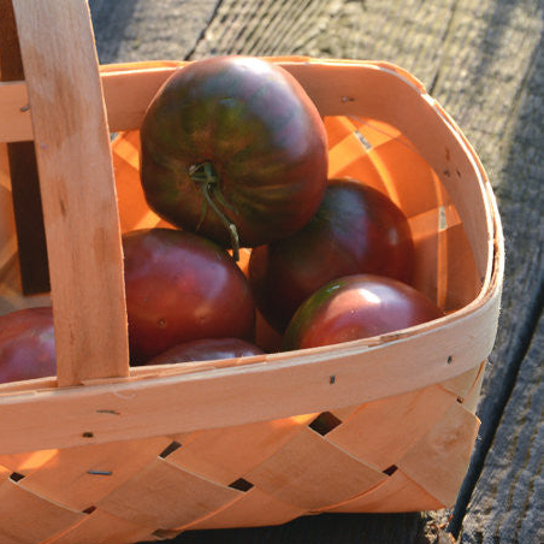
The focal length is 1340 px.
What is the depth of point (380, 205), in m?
0.605
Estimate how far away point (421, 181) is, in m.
0.623
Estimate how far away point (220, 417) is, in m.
0.462
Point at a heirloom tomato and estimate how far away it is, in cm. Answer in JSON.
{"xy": [232, 152], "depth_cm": 55.7}
